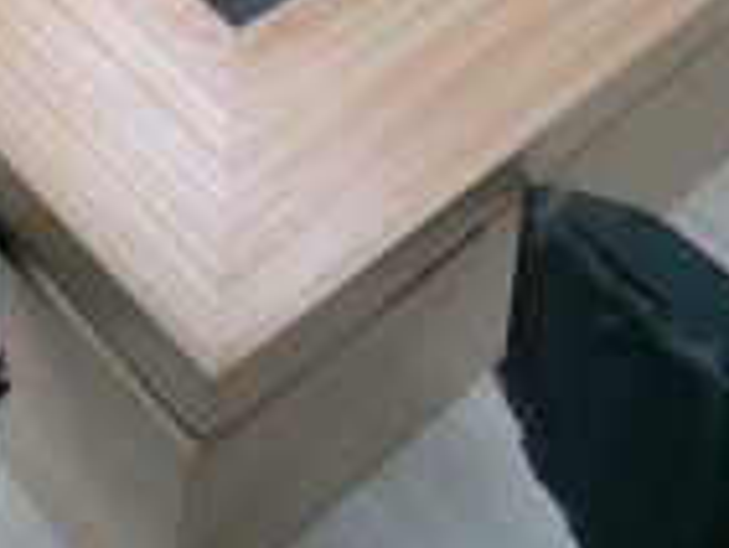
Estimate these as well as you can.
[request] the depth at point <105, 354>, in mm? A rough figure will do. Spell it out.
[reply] eighty-two millimetres
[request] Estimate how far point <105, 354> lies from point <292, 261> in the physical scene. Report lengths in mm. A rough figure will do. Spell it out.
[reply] seventeen millimetres
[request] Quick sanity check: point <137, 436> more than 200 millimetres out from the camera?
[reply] no
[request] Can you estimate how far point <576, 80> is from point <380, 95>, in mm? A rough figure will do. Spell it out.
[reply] sixteen millimetres
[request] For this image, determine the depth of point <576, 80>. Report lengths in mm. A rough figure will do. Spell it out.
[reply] eighty-nine millimetres
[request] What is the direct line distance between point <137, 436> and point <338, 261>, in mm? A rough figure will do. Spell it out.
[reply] twenty-four millimetres
